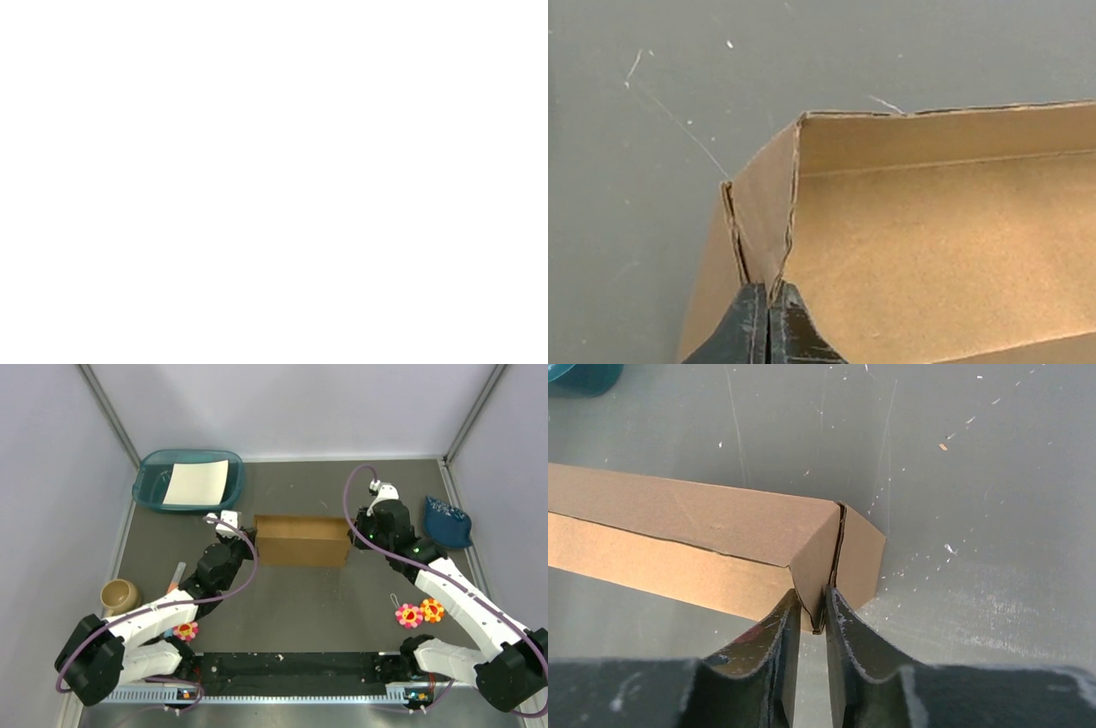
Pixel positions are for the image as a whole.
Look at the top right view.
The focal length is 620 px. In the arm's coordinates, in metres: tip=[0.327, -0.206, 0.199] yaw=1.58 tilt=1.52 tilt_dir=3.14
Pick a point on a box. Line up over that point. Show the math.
Box: pixel (1012, 235)
Spot straight below the gripper: (771, 300)
Gap right in the image ≈ 0.072 m
Gap up in the image ≈ 0.031 m
Image right, in the arm's axes = (cos(yaw), sin(yaw)) = (cos(1.58), sin(1.58)) = (-0.009, 1.000)
Image up, in the arm's axes = (-sin(yaw), cos(yaw)) = (-1.000, -0.009)
Move = gap right × image right + gap up × image up = 0.072 × (-0.009, 1.000) + 0.031 × (-1.000, -0.009) = (-0.032, 0.072) m
Target = tip + move = (0.327, -0.206) + (-0.032, 0.072) = (0.295, -0.134) m
Length of the move = √((-0.032)² + 0.072²) = 0.079 m
Lined up already (within 0.02 m)? 0.079 ≥ 0.02, so no
